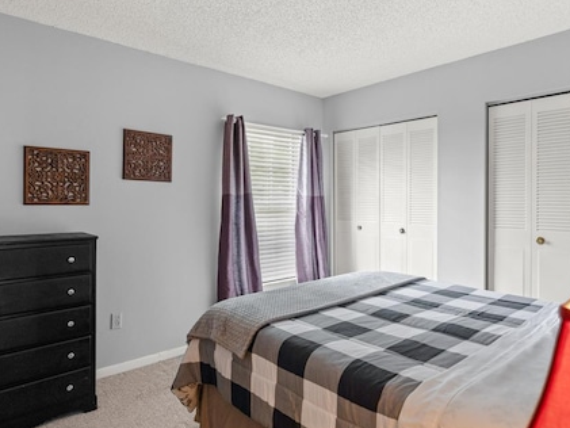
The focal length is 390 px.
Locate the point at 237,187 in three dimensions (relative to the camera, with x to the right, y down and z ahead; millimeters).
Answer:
(-466, -269, 3892)

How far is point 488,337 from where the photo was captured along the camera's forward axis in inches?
70.7

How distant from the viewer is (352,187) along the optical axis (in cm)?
473

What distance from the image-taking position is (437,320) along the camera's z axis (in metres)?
2.05

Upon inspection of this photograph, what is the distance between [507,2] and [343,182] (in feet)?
8.73

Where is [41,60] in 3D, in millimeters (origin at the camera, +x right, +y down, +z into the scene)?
(-1809, -1147, 2906)

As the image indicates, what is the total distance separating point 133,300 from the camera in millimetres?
3391

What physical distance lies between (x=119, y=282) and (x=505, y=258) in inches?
130

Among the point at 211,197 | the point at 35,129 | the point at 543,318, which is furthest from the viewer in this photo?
the point at 211,197

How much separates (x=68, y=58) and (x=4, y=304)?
1.84 metres

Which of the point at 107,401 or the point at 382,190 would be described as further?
the point at 382,190

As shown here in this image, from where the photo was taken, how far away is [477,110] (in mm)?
3468

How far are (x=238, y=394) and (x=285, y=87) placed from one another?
3.43 metres

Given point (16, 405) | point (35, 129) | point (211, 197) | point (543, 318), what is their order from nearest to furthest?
point (543, 318) < point (16, 405) < point (35, 129) < point (211, 197)

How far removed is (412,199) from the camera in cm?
407

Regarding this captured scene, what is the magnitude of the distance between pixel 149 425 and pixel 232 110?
2.81 metres

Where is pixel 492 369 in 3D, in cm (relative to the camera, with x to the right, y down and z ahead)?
(76, 56, 144)

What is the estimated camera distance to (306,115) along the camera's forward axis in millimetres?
4748

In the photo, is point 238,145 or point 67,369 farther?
point 238,145

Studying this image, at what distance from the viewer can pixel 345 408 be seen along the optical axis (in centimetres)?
147

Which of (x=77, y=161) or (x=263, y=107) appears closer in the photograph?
(x=77, y=161)

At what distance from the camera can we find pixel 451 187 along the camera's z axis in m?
3.69

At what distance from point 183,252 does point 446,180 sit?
2.59m
